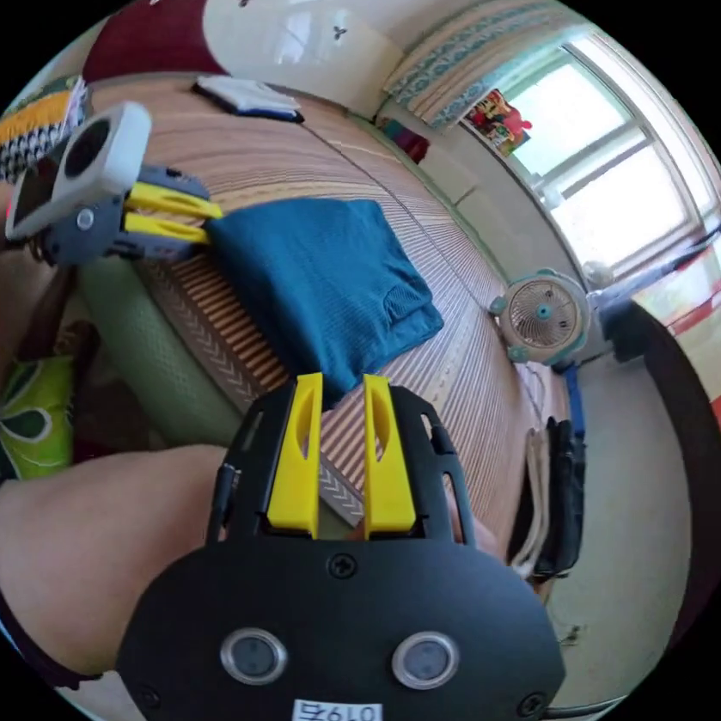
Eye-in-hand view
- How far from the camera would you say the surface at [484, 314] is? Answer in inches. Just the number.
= 29.9
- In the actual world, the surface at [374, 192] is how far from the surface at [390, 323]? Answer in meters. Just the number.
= 0.519
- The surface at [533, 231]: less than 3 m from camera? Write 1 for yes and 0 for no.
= 1
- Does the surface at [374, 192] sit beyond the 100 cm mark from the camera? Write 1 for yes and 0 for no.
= 0
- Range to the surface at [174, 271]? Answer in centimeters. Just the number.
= 21.0
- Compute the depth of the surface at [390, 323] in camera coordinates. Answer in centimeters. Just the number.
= 35.5
